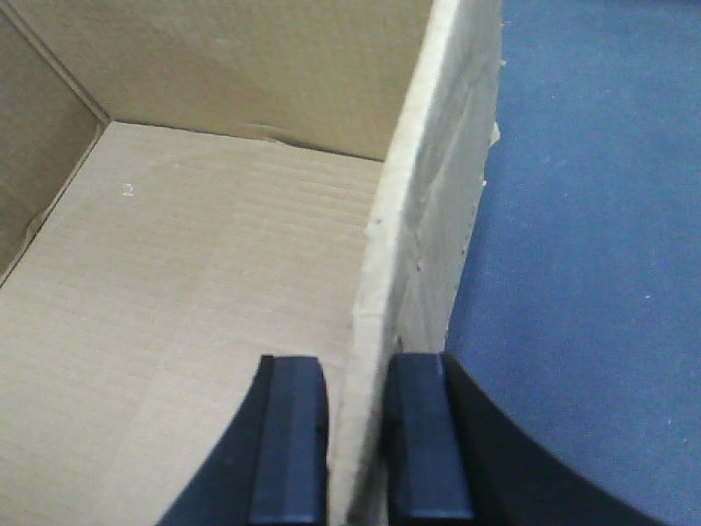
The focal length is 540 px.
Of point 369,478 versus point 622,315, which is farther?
point 622,315

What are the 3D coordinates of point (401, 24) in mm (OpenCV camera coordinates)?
(21, -92, 229)

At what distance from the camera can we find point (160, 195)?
36.1 cm

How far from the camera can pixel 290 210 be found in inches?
12.95

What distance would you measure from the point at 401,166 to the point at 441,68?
0.02m

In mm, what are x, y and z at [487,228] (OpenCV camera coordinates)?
(125, -15, 495)

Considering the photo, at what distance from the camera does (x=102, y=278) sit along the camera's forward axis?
1.098ft

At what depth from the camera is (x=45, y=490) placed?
275 mm

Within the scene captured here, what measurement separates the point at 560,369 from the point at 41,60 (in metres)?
0.44

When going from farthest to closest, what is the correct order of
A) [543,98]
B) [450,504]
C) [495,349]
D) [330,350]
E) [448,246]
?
[543,98]
[495,349]
[330,350]
[448,246]
[450,504]

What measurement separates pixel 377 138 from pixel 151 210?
15.5 cm

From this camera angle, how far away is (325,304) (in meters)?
0.29

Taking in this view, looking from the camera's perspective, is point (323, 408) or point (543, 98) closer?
point (323, 408)

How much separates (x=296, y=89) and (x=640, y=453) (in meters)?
0.36

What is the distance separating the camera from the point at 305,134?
0.33m

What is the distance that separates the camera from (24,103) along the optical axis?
1.112ft

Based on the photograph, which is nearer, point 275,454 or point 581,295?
point 275,454

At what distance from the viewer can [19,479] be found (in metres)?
0.28

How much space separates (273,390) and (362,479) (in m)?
0.02

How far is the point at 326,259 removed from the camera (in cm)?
30.9

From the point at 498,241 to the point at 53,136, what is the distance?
14.53 inches

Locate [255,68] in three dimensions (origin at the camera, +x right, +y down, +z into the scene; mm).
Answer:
(-51, -96, 295)

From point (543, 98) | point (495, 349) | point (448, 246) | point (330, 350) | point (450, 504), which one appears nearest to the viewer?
point (450, 504)
